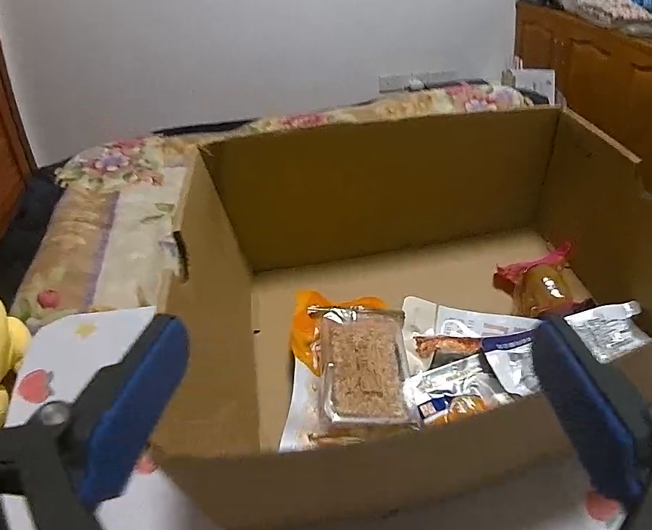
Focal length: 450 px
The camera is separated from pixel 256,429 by 26.1 centimeters.
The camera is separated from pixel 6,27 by 142.1 centimeters.
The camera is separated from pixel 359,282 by 36.6 centimeters.
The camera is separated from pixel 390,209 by 36.0 centimeters.
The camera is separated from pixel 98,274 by 73.8 centimeters.
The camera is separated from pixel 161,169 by 108.9 centimeters.
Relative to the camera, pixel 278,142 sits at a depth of 31.2 centimeters.
